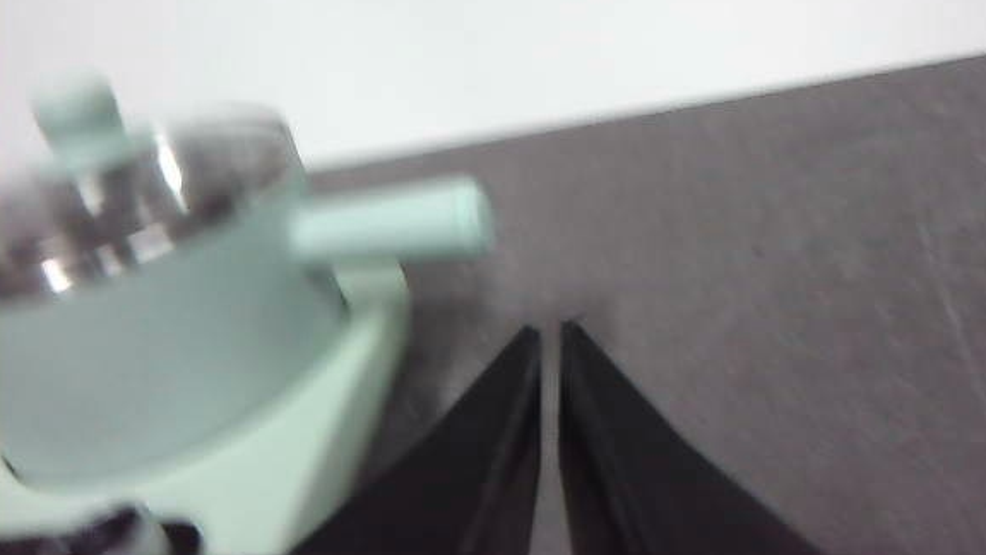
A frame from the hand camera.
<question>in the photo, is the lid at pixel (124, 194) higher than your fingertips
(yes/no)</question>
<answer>yes</answer>
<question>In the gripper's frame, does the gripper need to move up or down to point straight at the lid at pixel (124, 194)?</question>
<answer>down</answer>
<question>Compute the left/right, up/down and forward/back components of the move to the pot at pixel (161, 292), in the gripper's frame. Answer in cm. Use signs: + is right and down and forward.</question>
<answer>-14.2, 7.4, 14.4</answer>
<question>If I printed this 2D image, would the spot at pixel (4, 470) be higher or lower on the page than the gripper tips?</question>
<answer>lower</answer>
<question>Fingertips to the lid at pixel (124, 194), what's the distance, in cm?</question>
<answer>24.6</answer>
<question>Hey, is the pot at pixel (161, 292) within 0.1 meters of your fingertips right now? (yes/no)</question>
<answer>no</answer>
